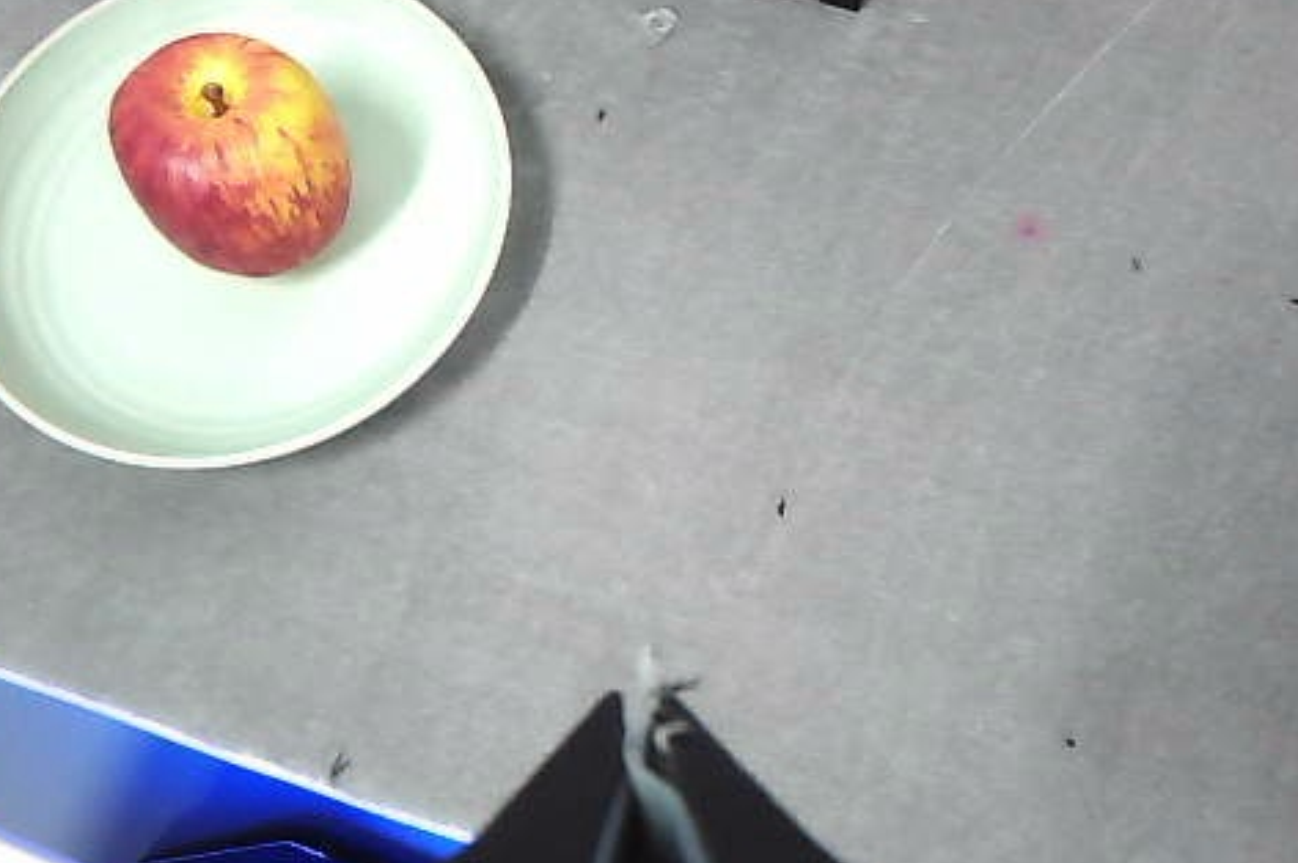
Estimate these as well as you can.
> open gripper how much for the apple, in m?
0.067m
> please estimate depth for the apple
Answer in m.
0.381m
